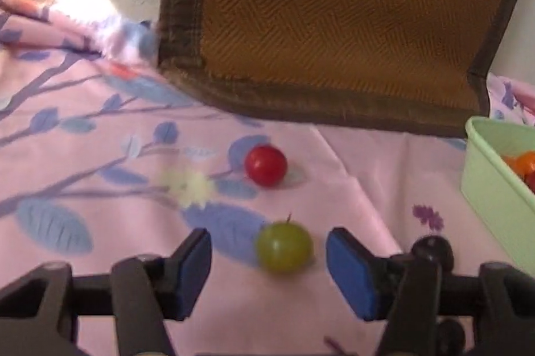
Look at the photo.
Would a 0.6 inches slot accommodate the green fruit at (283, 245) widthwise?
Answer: no
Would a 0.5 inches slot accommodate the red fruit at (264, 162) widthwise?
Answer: no
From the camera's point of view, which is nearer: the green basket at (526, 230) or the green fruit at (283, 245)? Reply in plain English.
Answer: The green fruit, I think.
